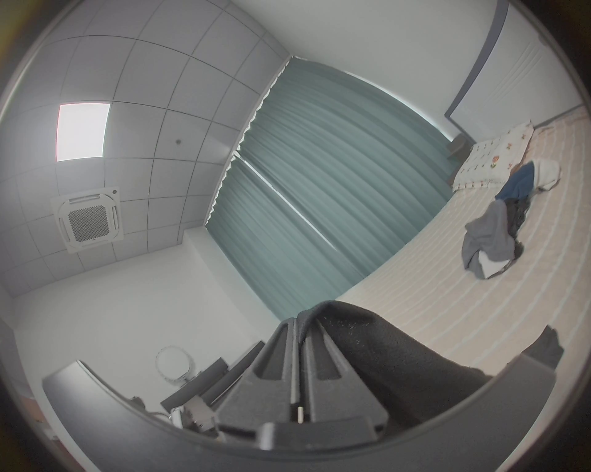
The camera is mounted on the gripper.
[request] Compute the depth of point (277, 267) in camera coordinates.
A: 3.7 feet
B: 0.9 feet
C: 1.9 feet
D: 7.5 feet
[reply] D
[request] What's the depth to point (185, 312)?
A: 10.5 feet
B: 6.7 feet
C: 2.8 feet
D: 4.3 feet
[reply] B
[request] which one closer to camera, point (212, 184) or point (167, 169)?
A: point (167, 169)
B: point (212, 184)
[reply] A
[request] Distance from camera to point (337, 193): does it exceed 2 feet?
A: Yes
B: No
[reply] A
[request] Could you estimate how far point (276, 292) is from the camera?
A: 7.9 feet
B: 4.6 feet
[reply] A
